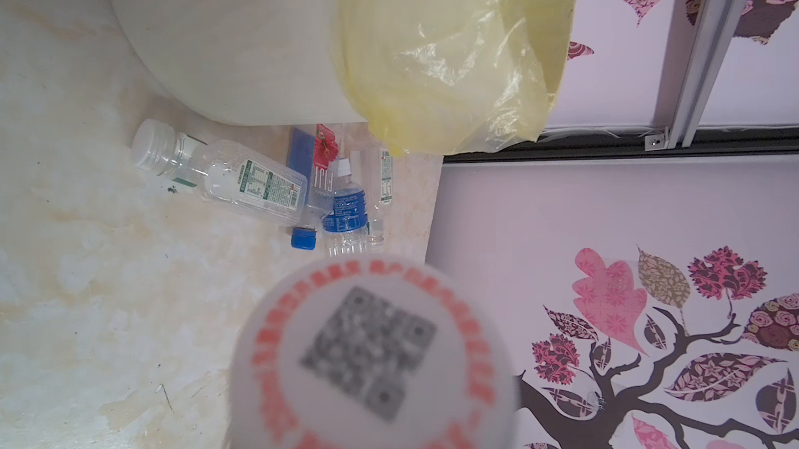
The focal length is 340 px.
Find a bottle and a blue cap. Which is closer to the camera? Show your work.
Bottle: pixel (234, 177), depth ≈ 31.8 cm
Blue cap: pixel (303, 234), depth ≈ 42.2 cm
Compare the depths: 31.8 < 42.2
Closer to the camera: bottle
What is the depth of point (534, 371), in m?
0.667
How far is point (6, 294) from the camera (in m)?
0.244
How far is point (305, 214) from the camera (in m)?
0.440
